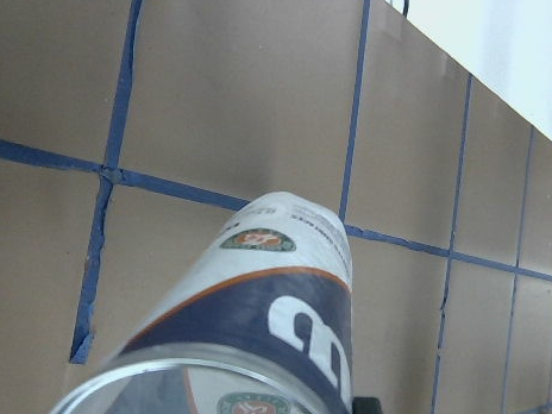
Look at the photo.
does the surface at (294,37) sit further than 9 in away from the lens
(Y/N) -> Y
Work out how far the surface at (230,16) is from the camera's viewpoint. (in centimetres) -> That's 41.8 cm.
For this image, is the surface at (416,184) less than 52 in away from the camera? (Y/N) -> Y
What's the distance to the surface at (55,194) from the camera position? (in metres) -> Roughly 0.329 m.
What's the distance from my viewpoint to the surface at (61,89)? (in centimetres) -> Estimated at 33.0 cm.
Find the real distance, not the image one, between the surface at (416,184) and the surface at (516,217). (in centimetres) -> They're about 31.0 cm apart.
